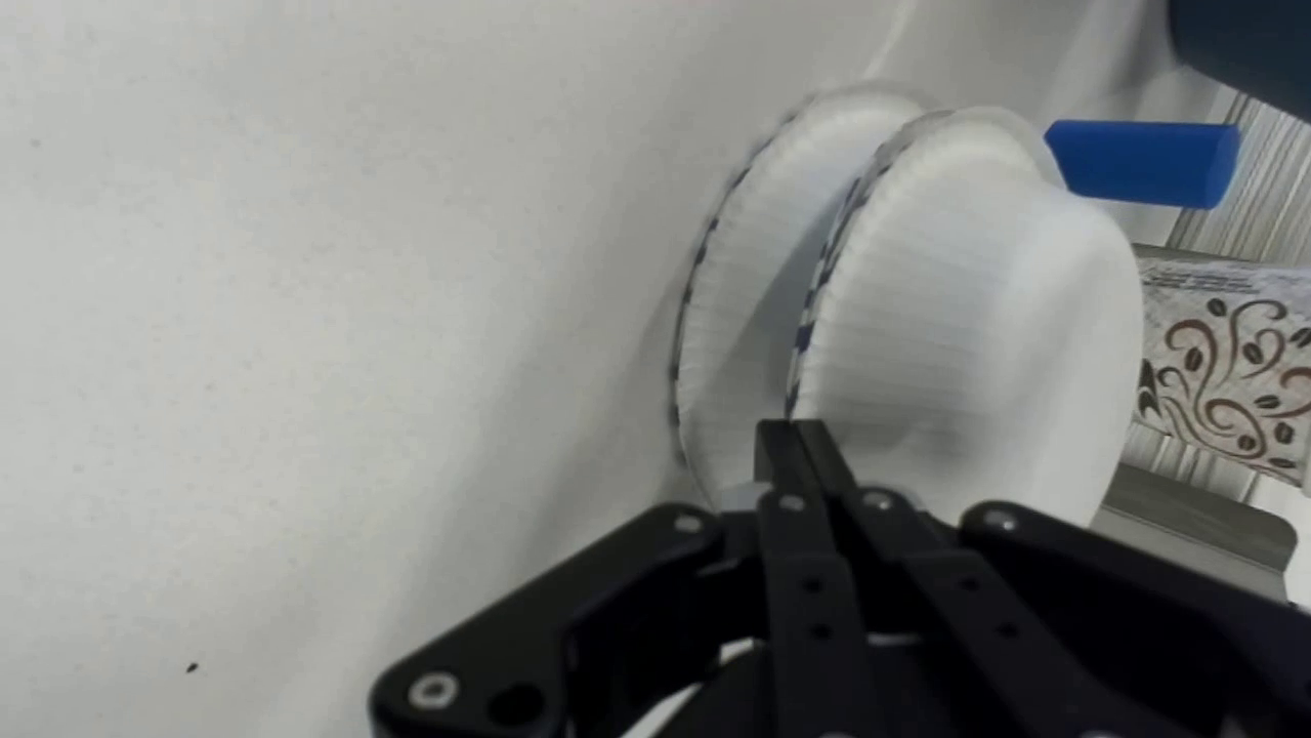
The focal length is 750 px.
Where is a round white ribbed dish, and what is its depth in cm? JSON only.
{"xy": [771, 221], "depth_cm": 19.4}
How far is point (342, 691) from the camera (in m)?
0.17
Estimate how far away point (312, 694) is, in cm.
16.5
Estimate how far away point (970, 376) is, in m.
0.16
